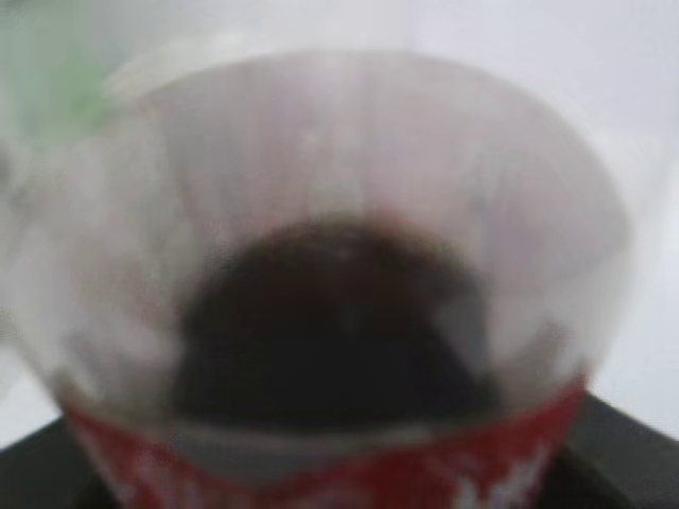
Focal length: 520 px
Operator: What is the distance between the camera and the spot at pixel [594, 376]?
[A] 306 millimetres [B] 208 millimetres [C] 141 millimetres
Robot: B
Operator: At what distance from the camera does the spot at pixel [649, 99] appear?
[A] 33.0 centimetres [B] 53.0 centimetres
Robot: A
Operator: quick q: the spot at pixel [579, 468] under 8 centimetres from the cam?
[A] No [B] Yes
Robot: B
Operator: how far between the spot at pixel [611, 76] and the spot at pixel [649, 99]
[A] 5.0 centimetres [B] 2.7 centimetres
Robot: B
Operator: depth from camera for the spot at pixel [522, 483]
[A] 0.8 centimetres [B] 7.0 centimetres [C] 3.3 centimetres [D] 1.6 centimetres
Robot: B
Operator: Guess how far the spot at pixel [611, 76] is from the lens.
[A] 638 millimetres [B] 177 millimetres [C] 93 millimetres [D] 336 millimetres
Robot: D
